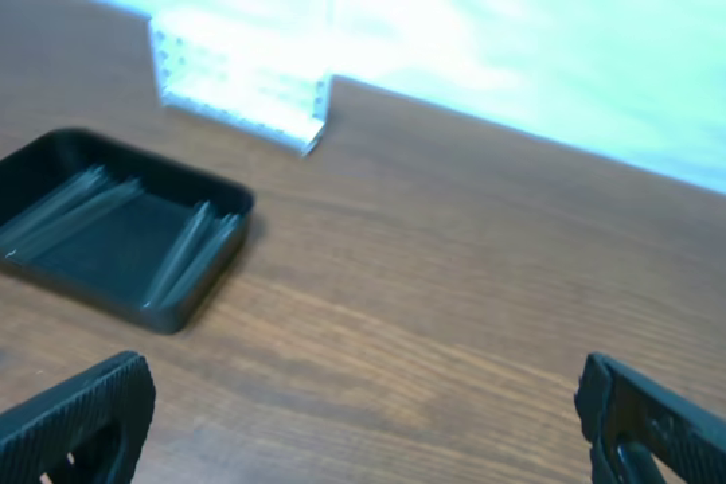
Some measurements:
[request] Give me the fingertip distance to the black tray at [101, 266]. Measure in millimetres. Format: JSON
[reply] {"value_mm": 304}
